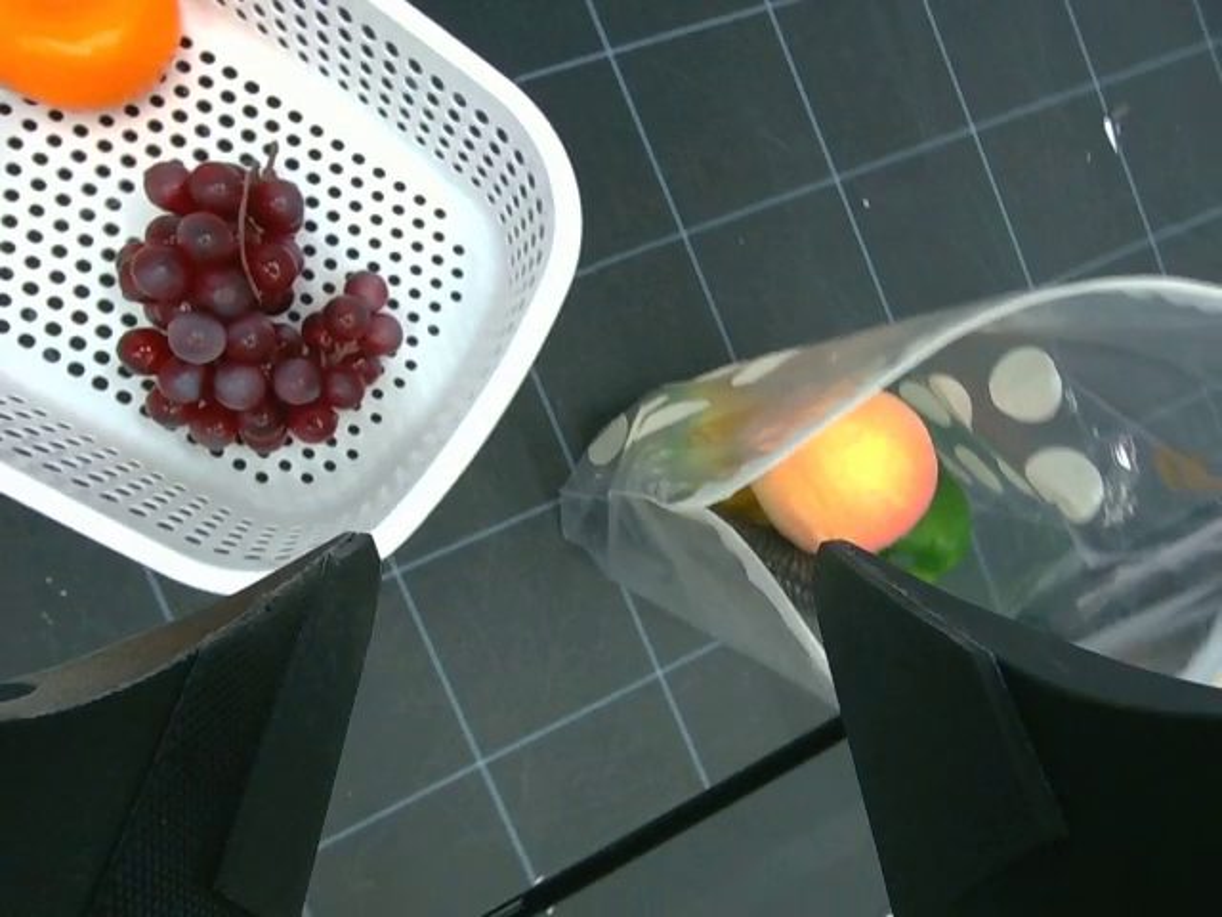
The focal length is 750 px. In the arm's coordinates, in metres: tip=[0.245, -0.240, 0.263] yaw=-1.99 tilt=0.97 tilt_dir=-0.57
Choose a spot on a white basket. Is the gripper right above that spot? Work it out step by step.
White basket: at (440, 176)
Where the gripper would land: (497, 534)
Offset right in the image ~ -0.033 m
Offset up in the image ~ 0.182 m
Image right, in the arm's axes = (cos(yaw), sin(yaw)) = (cos(-1.99), sin(-1.99)) = (-0.407, -0.913)
Image up, in the arm's axes = (-sin(yaw), cos(yaw)) = (0.913, -0.407)
Move = offset right * image right + offset up * image up = -0.033 * (-0.407, -0.913) + 0.182 * (0.913, -0.407) = (0.180, -0.044) m
Goal = tip + move = (0.245, -0.240) + (0.180, -0.044) = (0.425, -0.284) m
Length of the move = sqrt(0.180**2 + (-0.044)**2) = 0.185 m
Lined up (within 0.02 m)? 0.185 >= 0.02, so no
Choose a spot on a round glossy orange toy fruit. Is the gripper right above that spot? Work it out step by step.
Round glossy orange toy fruit: at (860, 482)
Where the gripper would land: (497, 534)
Offset right in the image ~ 0.133 m
Offset up in the image ~ 0.022 m
Image right, in the arm's axes = (cos(yaw), sin(yaw)) = (cos(-1.99), sin(-1.99)) = (-0.407, -0.913)
Image up, in the arm's axes = (-sin(yaw), cos(yaw)) = (0.913, -0.407)
Move = offset right * image right + offset up * image up = 0.133 * (-0.407, -0.913) + 0.022 * (0.913, -0.407) = (-0.034, -0.130) m
Goal = tip + move = (0.245, -0.240) + (-0.034, -0.130) = (0.211, -0.370) m
Length of the move = sqrt((-0.034)**2 + (-0.130)**2) = 0.134 m
Lined up (within 0.02 m)? 0.134 >= 0.02, so no
